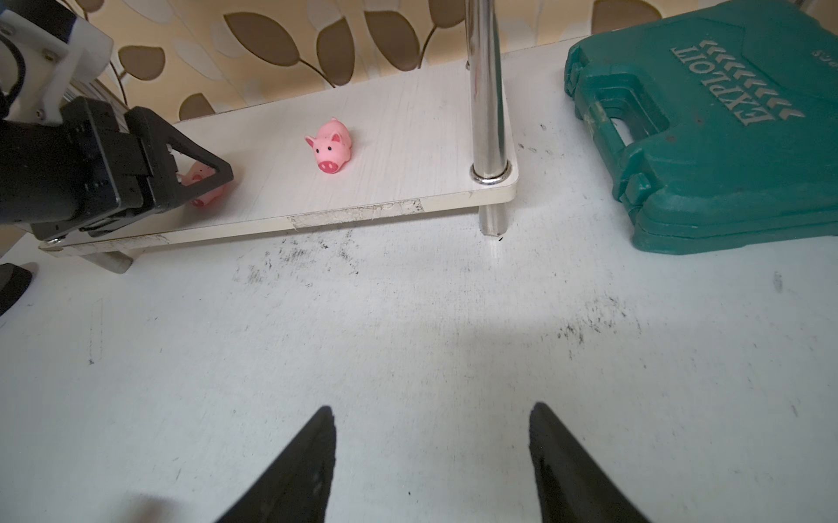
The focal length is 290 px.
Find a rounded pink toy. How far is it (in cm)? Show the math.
Pixel: (333, 142)
Edges: (315, 158), (349, 134)
Size in pixels = sqrt((349 - 315)^2 + (158 - 134)^2) = 42 px
True size ≈ 3.8 cm
Depth = focal length * true size / size in pixels = 290 * 3.8 / 42 = 26.2 cm
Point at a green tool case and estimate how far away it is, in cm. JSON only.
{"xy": [717, 82], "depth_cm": 23.1}
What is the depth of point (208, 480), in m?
0.219
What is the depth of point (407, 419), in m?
0.209
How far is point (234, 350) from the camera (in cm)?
27.9
